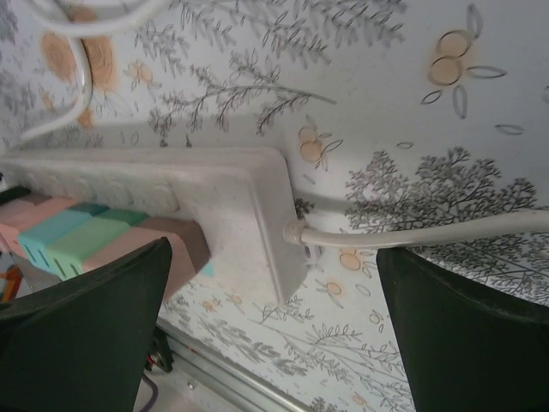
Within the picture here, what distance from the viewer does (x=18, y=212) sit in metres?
0.254

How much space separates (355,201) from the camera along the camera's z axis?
152 millimetres

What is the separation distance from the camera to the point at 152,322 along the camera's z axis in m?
0.129

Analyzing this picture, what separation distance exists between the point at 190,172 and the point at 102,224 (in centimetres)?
8.0

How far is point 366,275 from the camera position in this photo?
0.169 m

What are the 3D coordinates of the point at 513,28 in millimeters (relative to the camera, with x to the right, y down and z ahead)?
(68, -50, 96)

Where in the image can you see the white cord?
[412, 233]

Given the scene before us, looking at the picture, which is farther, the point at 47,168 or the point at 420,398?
the point at 47,168

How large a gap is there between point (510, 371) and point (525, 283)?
8.1cm

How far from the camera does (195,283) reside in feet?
0.886

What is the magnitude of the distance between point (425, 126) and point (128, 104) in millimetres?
172

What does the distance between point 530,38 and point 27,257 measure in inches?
11.04

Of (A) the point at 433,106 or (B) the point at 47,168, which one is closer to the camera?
(A) the point at 433,106

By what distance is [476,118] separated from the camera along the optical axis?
111mm

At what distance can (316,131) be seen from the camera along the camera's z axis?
146 mm

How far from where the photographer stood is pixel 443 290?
91 mm

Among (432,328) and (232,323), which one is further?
(232,323)

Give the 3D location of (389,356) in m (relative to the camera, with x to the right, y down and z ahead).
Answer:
(0.063, 0.085, 0.189)
